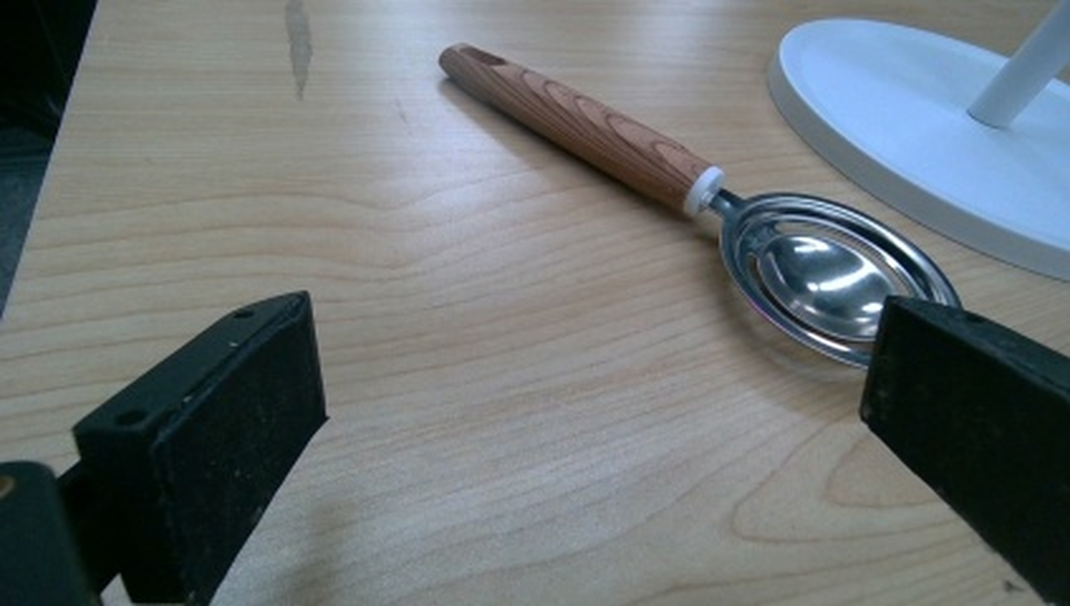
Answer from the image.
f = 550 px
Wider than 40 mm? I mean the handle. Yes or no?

no

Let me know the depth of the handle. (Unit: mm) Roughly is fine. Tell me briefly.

180 mm or so.

